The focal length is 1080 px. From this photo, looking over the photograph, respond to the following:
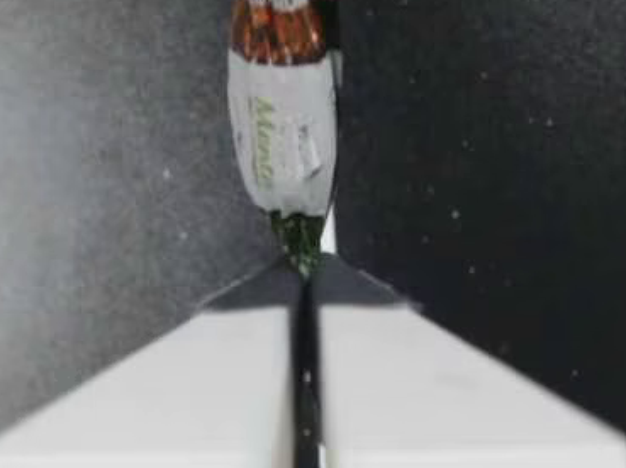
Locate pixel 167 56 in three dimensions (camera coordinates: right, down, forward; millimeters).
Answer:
(-47, -57, 354)

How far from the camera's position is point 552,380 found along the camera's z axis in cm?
33.7

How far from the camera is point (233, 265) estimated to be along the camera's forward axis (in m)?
0.344

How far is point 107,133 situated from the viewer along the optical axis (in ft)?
1.155

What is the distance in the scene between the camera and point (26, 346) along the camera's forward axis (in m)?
0.346

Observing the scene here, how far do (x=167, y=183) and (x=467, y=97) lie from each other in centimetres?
10.0

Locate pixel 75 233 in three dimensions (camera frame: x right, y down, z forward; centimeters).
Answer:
(-7.7, 0.0, 34.9)

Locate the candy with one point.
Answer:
(280, 100)

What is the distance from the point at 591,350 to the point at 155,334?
137 millimetres

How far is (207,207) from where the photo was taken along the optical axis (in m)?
0.347

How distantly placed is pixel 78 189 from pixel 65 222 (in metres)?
0.012

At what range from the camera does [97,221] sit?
34.9 centimetres

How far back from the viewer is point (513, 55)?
1.142 feet

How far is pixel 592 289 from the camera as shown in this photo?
339mm

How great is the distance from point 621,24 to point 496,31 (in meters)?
0.039
